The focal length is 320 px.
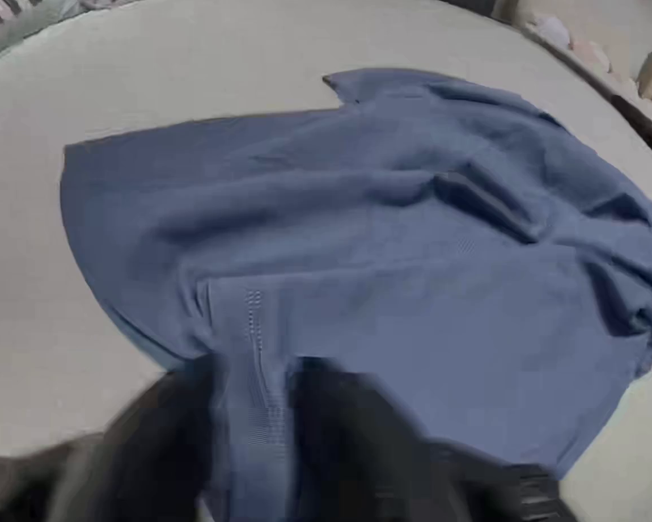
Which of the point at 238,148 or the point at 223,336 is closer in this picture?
the point at 223,336

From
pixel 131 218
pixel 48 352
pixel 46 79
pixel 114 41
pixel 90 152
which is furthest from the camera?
pixel 114 41

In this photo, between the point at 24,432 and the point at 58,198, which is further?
the point at 58,198

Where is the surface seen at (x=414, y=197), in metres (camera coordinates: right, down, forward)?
(0.052, -0.035, 0.180)

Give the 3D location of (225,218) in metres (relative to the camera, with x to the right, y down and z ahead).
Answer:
(-0.047, -0.020, 0.145)

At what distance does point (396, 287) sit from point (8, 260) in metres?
0.200

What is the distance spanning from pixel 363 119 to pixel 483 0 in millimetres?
3200

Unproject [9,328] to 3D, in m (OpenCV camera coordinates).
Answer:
(-0.141, 0.037, 0.096)

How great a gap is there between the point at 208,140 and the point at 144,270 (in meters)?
0.097

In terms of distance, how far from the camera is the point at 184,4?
39.9 centimetres

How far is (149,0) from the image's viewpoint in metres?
0.418

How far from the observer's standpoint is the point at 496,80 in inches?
15.52

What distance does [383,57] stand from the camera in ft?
1.112

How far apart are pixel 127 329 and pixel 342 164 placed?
141 millimetres

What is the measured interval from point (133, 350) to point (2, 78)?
0.406 meters

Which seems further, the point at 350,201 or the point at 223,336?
the point at 350,201

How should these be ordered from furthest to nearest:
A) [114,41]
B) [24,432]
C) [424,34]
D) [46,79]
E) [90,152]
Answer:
[424,34] > [114,41] > [46,79] > [90,152] > [24,432]

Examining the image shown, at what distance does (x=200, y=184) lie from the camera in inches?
6.09

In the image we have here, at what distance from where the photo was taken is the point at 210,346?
0.113 m

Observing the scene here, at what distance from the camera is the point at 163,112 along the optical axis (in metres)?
0.199

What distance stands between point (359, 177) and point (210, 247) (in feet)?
0.281

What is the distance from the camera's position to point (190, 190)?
0.149 metres

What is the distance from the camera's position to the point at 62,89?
0.200m
